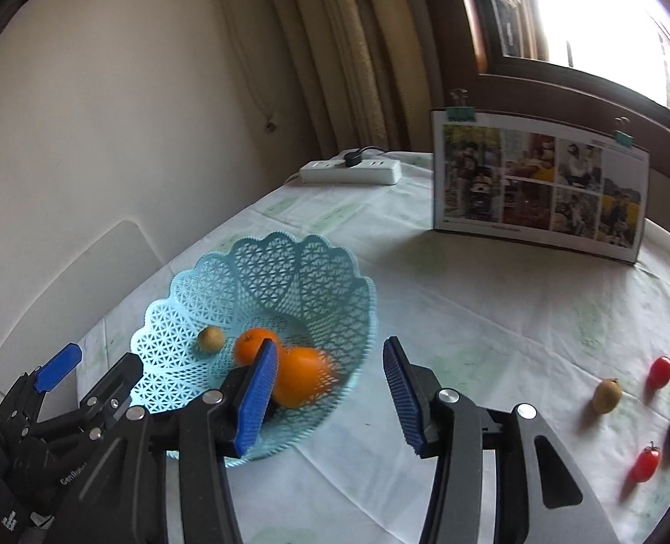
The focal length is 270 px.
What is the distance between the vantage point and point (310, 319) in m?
0.241

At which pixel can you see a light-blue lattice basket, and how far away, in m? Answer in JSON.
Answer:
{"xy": [262, 270], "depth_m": 0.272}

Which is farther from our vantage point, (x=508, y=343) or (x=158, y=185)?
(x=158, y=185)

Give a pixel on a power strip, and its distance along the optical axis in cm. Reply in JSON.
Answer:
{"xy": [351, 171], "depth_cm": 44.3}

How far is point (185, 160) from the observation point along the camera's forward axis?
591mm

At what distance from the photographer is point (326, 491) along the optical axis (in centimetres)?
13.2

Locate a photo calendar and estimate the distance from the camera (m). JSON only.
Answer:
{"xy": [537, 191], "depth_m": 0.227}

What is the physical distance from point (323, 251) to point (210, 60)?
0.689 metres

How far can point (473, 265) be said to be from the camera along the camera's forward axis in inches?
9.94

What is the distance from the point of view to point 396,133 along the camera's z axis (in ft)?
2.183

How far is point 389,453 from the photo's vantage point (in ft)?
0.476

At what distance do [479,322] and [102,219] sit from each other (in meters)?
0.768

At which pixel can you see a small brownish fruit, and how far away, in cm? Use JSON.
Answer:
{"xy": [210, 338], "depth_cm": 22.4}

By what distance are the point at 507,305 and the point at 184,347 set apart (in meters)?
0.304

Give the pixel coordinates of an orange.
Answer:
[251, 343]

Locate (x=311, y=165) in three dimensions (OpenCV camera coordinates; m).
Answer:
(-0.046, -0.205, 0.496)

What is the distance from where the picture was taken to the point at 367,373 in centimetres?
19.5

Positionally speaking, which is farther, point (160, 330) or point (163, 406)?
point (160, 330)

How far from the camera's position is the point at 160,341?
217 millimetres

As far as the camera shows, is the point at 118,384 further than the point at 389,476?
No

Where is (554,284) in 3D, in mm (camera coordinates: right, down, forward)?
(218, 12, 205)

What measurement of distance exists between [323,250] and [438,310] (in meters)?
0.114
